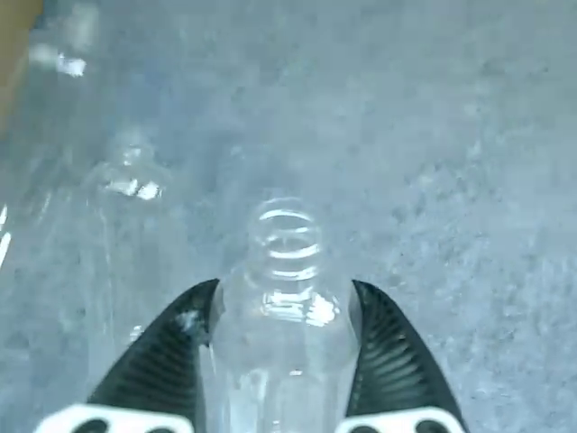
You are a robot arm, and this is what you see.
The bottle at [288, 237] closer than 10cm to the lens? True or false?
false
Distance between the bottle at [288, 237] and the spot at pixel [257, 280] please
My estimate is 2.5cm.
Along the viewing direction, how far away is the spot at pixel [7, 399]?
18.2cm.
